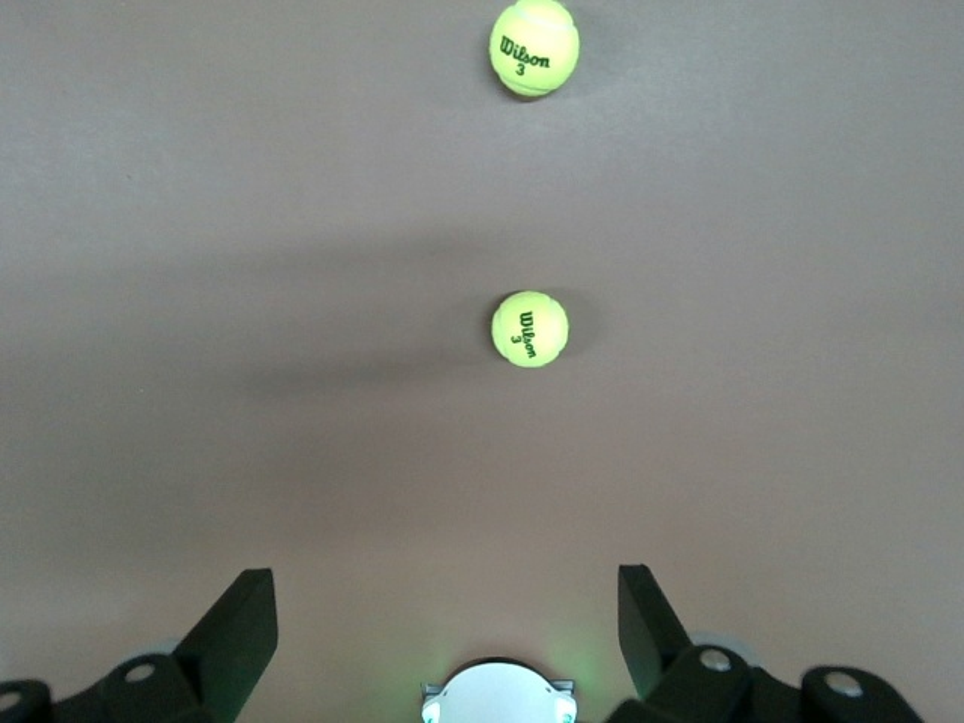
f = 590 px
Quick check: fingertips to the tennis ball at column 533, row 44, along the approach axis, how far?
about 0.302 metres
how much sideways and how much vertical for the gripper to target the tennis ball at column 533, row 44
right by 0.050 metres and up by 0.266 metres
